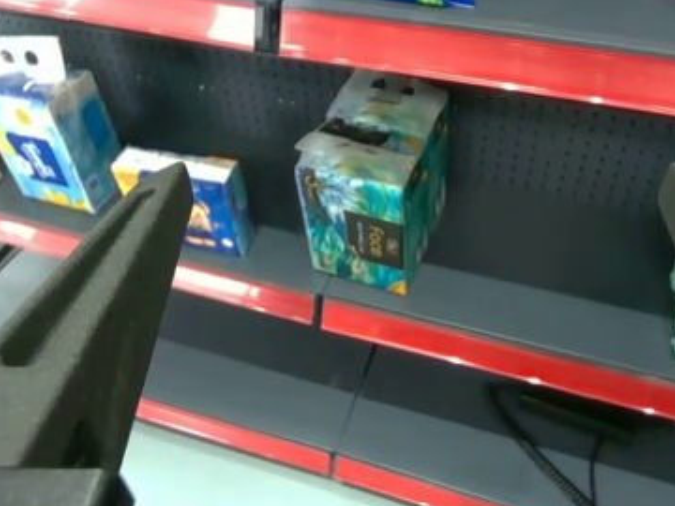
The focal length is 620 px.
Question: Hey, how wide's the tissue pack at (x=44, y=117)? Round it.
Answer: 0.15 m

